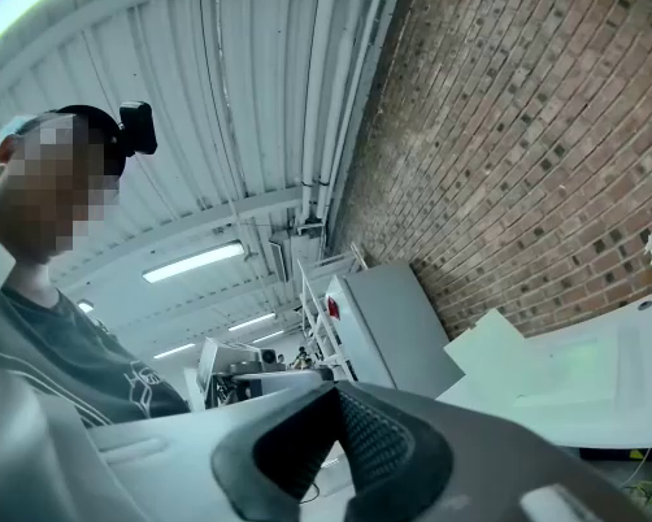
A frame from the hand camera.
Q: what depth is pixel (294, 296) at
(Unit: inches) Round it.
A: Close to 143 inches.
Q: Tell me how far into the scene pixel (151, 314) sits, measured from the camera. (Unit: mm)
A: It's roughly 2817 millimeters from the lens.
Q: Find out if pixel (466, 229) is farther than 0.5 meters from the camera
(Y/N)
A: Y
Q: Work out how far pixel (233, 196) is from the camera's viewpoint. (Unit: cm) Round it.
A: 198 centimeters, roughly.
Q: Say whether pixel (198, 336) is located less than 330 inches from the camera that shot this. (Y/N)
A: Y
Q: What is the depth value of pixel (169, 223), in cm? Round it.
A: Estimated at 183 centimeters.
